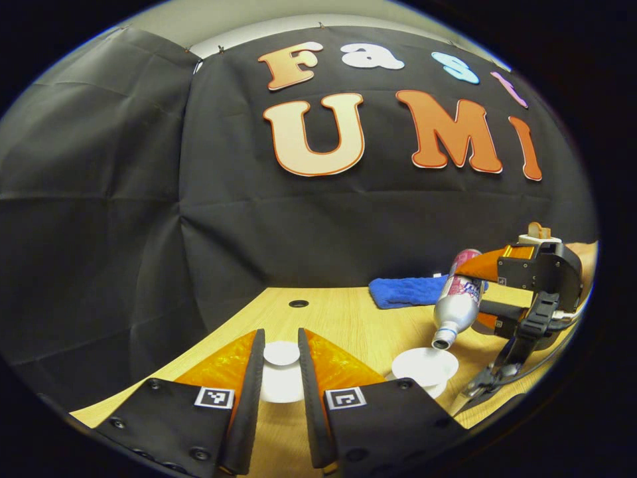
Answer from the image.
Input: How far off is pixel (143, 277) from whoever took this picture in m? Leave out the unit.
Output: 0.41
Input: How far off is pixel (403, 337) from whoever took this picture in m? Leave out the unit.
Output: 0.35
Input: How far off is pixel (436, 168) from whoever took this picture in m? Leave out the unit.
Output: 0.55
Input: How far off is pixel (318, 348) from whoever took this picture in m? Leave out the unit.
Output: 0.11
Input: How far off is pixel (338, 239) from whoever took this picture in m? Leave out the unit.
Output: 0.66
